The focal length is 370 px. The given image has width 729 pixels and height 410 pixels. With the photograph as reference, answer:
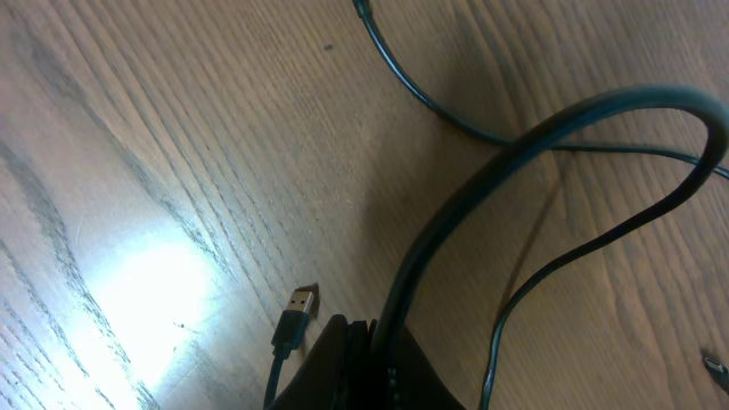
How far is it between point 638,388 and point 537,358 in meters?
0.080

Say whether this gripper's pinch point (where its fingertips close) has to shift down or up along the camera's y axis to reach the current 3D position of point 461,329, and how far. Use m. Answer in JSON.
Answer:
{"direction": "down", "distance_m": 0.040}

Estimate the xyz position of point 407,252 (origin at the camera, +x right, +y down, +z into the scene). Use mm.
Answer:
(22, 26, 211)

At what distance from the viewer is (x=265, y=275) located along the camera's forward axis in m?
0.199

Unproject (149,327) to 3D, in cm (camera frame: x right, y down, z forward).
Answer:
(-11.3, 6.3, 19.0)

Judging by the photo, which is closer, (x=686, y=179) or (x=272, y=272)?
(x=272, y=272)

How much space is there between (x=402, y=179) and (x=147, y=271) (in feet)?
0.469

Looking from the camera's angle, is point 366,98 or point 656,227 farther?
point 656,227

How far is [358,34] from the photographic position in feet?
0.662

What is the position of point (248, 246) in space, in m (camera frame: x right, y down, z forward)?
(-0.063, 0.022, 0.197)

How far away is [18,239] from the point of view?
17.8 centimetres

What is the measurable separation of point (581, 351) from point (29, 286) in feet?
1.024

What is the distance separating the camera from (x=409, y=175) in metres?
0.210

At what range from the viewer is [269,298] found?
0.200m

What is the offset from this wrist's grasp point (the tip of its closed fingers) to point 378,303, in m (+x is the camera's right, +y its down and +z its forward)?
(0.007, 0.022, 0.116)

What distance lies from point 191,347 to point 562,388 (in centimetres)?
22.4

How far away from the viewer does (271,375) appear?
201 millimetres

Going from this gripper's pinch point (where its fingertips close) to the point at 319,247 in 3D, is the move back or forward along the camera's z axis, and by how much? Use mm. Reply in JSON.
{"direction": "forward", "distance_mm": 108}

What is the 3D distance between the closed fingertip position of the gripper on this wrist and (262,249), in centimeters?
11.7

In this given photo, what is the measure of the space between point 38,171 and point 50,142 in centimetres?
1.5

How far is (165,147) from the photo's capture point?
7.38 inches

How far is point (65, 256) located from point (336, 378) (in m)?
0.186

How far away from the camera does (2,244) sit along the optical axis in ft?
0.580

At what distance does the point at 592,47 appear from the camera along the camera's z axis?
0.745 feet

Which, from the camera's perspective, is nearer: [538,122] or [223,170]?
[223,170]
